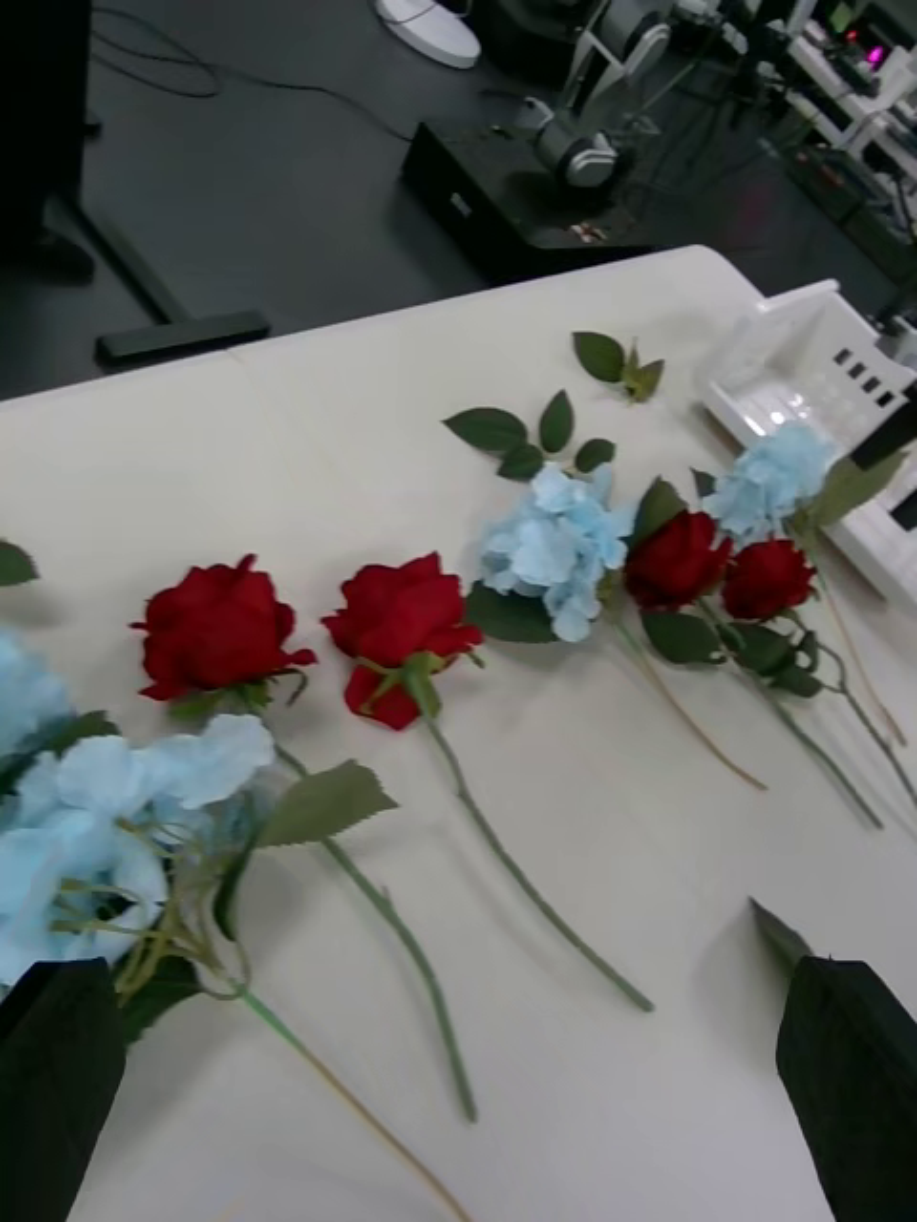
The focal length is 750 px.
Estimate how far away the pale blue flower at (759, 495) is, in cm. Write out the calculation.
Physical size: about 12.0 cm
Opposite edges: (725, 531), (817, 434)
Apparent size = sqrt((817 - 725)^2 + (531 - 434)^2) = 134 px
Depth = focal length * physical size / apparent size = 750 * 12.0 / 134 = 67.2 cm
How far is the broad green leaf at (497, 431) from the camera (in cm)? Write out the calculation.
Physical size: about 5.8 cm
Opposite edges: (458, 413), (520, 443)
Apparent size = sqrt((520 - 458)^2 + (443 - 413)^2) = 69 px
Depth = focal length * physical size / apparent size = 750 * 5.8 / 69 = 63.0 cm
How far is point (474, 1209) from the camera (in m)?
0.34
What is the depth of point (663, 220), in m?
3.16
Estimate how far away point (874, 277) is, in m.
4.09
